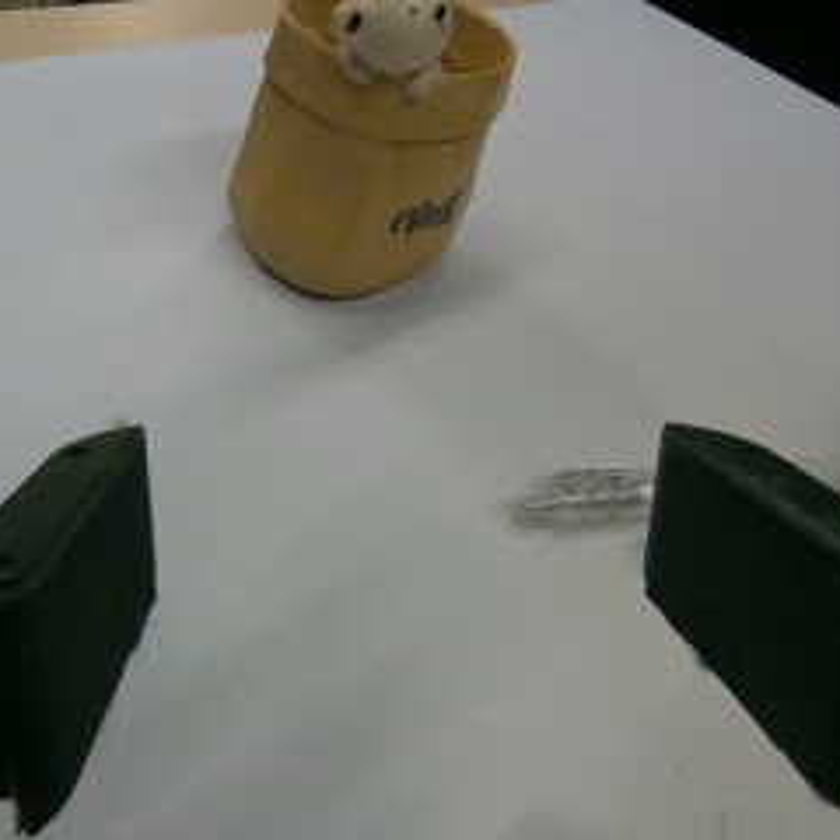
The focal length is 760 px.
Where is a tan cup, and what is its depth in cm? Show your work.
Position in the image: (355, 166)
Opposite edges: (254, 111), (473, 173)
Size in the image = sqrt((473 - 254)^2 + (173 - 111)^2) = 228 px
Actual size ≈ 7.2 cm
Distance = focal length * actual size / size in the image = 760 * 7.2 / 228 = 24.0 cm
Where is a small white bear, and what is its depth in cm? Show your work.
Position in the image: (383, 43)
Opposite edges: (341, 49), (442, 49)
Size in the image = 442 - 341 = 101 px
Actual size ≈ 2.6 cm
Distance = focal length * actual size / size in the image = 760 * 2.6 / 101 = 19.6 cm
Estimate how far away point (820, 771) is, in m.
0.074
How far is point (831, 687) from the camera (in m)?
0.072
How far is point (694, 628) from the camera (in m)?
0.092
